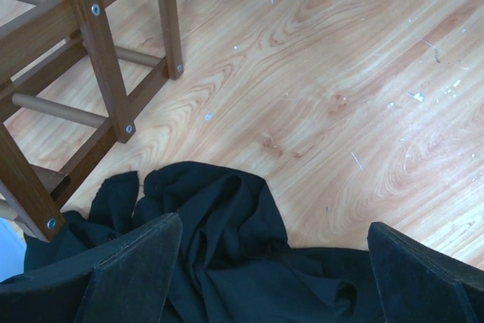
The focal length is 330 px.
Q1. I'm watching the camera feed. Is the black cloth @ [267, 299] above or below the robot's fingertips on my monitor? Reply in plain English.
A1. The black cloth @ [267, 299] appears below the robot's fingertips in the frame.

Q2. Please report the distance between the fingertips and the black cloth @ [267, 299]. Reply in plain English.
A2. It's 18.1 cm.

